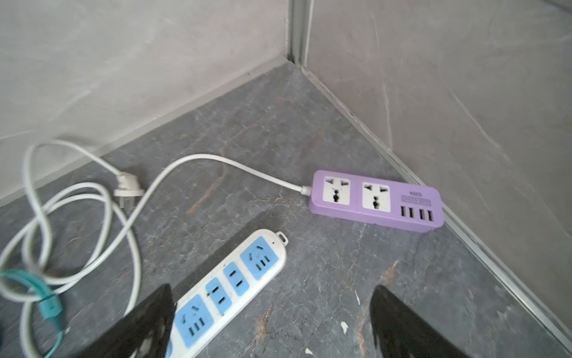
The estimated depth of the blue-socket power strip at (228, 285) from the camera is twenty-two centimetres.
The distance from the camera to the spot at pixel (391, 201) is twenty-five centimetres.
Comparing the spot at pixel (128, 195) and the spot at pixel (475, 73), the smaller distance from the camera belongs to the spot at pixel (475, 73).
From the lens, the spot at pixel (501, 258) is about twenty-five centimetres away.
